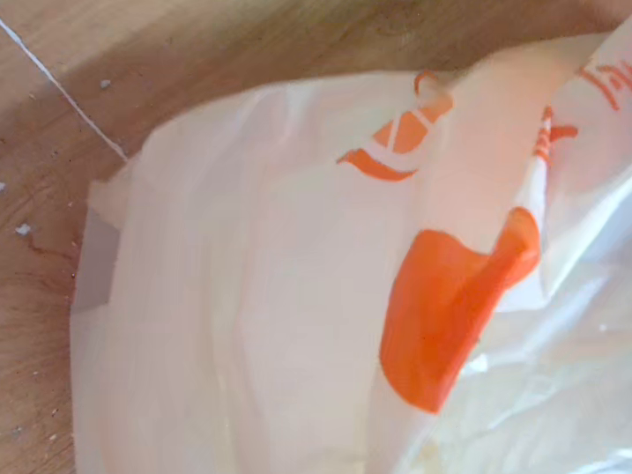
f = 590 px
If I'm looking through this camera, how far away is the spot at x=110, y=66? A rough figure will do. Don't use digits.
Twenty-five centimetres
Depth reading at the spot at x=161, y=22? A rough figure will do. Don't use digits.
Twenty-five centimetres
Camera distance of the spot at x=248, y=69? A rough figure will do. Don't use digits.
Twenty-six centimetres
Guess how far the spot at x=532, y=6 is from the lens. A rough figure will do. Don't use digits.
Twenty-eight centimetres
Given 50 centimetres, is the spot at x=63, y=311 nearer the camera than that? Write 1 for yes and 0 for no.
1
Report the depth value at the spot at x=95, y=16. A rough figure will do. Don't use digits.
Twenty-five centimetres
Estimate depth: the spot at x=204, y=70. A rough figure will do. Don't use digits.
Twenty-five centimetres
